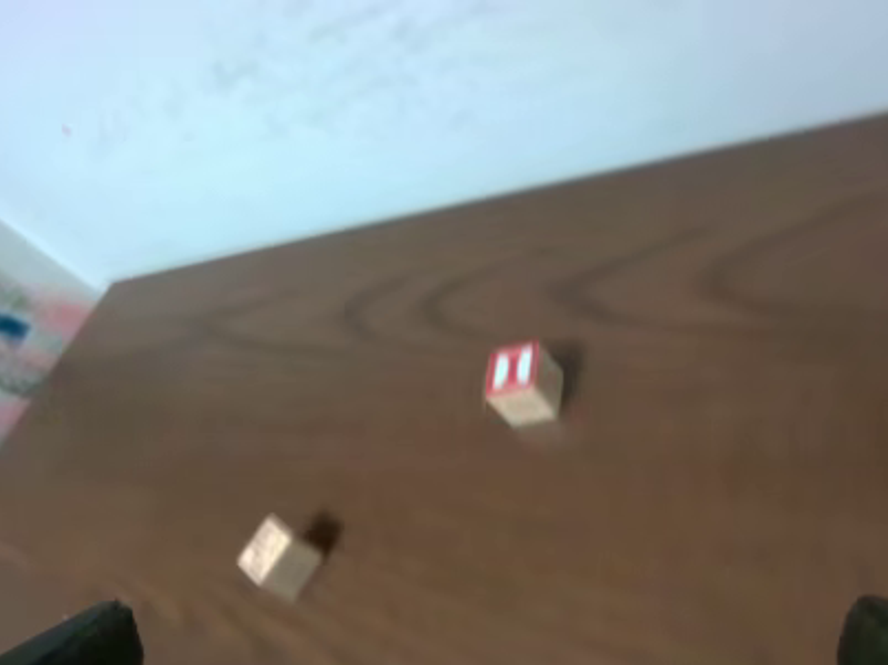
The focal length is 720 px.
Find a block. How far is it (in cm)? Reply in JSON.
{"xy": [522, 372], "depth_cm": 37.2}
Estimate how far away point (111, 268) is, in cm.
100.5
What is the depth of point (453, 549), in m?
0.366
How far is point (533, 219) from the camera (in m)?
0.479
